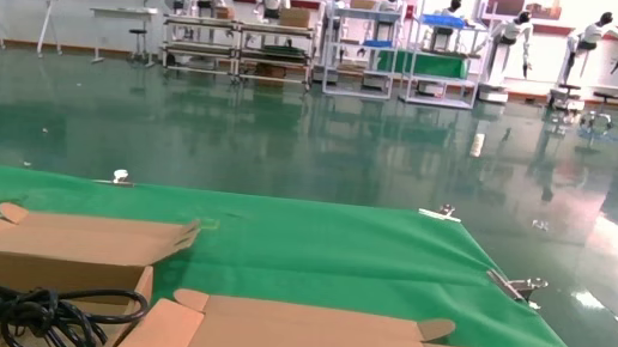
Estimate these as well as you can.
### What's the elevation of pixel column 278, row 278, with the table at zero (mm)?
0

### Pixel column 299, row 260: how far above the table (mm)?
0

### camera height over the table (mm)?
312

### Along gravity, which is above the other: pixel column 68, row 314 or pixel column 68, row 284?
pixel column 68, row 314

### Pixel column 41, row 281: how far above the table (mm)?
21

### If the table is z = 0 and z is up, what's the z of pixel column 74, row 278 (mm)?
29

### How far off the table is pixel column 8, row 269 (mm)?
32

